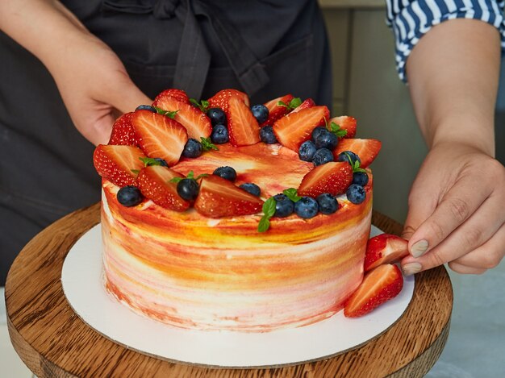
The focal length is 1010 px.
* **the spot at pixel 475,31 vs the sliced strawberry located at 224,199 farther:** The spot at pixel 475,31.
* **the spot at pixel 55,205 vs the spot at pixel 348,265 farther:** The spot at pixel 55,205.
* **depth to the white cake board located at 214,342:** 26.8 in.
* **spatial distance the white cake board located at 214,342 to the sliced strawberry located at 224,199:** 3.9 in.
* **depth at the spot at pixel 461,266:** 30.2 in.
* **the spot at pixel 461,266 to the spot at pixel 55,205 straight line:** 16.9 in.
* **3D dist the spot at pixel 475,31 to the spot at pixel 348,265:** 10.9 in.
